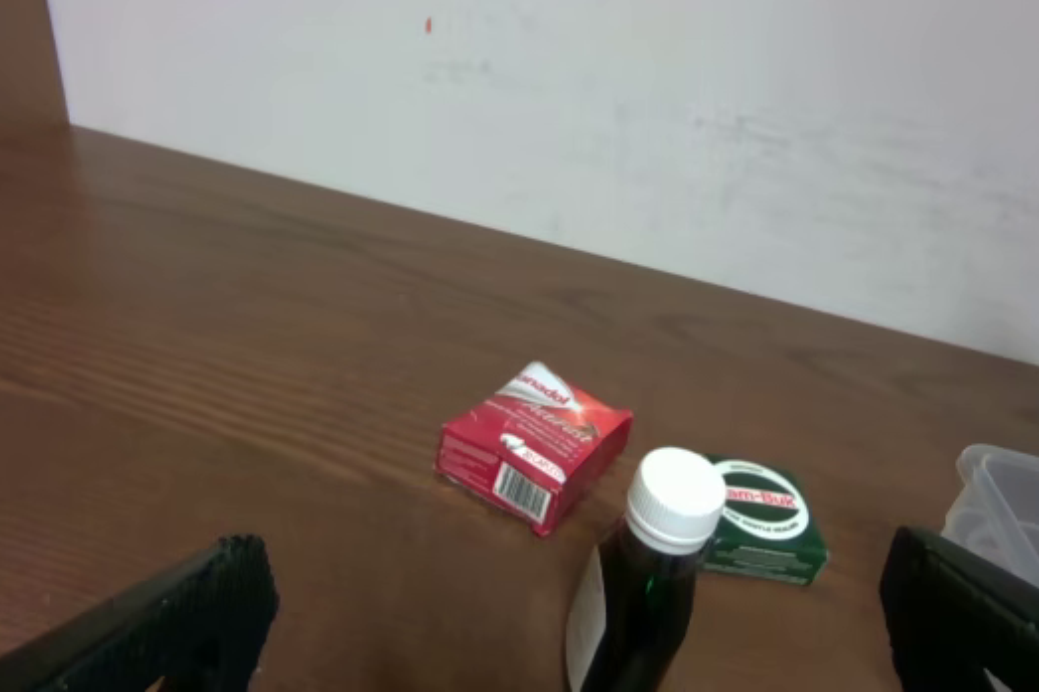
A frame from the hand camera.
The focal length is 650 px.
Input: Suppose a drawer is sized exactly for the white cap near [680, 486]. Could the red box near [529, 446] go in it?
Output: no
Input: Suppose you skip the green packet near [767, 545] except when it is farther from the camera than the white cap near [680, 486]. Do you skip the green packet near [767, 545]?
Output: no
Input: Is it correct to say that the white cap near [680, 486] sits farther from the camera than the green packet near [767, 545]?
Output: no
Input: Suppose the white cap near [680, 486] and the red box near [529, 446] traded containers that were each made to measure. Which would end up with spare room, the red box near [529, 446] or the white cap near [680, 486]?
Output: the white cap
